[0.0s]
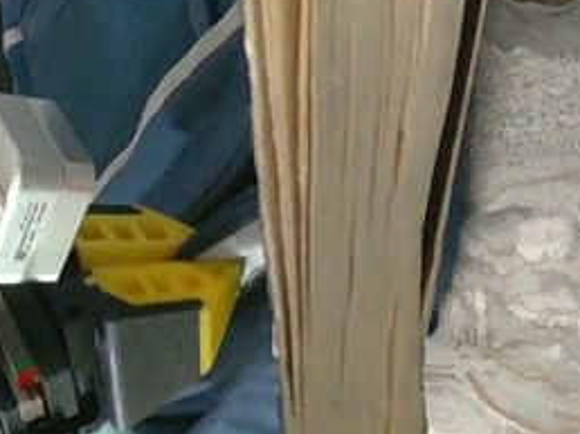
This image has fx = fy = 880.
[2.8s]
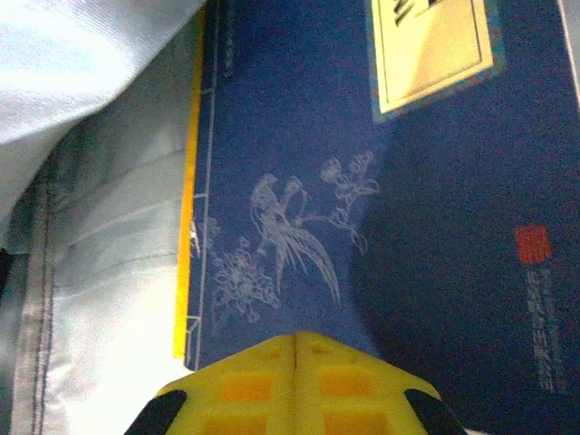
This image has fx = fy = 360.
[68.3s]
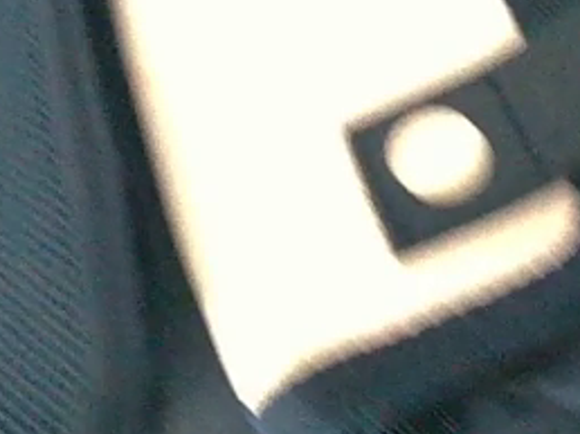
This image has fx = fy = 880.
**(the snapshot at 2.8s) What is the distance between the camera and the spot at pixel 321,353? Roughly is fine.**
It's about 8 centimeters away.

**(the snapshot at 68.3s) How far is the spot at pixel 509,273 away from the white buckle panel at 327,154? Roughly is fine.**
Somewhere around 3 centimeters.

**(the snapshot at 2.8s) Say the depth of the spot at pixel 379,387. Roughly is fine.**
The spot at pixel 379,387 sits about 7 centimeters away.

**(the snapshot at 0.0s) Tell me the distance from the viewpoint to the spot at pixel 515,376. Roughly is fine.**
The camera is 30 centimeters from the spot at pixel 515,376.

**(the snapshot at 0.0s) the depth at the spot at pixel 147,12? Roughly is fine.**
It's 39 centimeters away.

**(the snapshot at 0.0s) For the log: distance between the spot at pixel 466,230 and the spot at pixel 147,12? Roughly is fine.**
~18 centimeters

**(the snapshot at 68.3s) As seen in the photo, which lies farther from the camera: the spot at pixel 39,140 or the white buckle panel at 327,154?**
The spot at pixel 39,140, by depth.

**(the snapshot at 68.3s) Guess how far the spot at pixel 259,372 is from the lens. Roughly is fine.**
I'd say 12 centimeters.

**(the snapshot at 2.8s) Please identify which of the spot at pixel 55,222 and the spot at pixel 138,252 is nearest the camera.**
The closer one is the spot at pixel 138,252.

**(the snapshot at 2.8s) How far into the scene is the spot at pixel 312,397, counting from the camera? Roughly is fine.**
I'd estimate 6 centimeters.

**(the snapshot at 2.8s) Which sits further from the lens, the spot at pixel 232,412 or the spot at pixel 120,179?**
The spot at pixel 120,179 is further away.

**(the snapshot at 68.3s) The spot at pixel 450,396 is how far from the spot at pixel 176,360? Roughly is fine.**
I'd say 4 centimeters.

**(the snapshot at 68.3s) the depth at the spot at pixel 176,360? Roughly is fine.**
Roughly 14 centimeters from the viewpoint.

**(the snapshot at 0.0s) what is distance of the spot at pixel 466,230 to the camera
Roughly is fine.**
It's roughly 32 centimeters from the lens.

